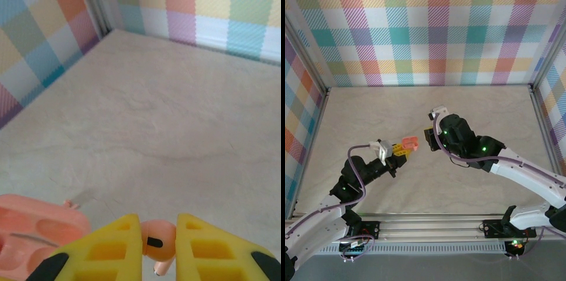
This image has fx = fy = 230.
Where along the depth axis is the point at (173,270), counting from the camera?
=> Somewhere near 33.5 centimetres.
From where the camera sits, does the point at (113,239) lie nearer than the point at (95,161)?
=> Yes
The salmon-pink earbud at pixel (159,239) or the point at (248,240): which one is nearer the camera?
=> The salmon-pink earbud at pixel (159,239) is nearer.
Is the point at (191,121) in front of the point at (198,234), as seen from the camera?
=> No
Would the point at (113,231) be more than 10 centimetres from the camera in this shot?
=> No
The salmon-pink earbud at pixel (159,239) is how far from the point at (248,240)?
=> It's about 31.3 centimetres.
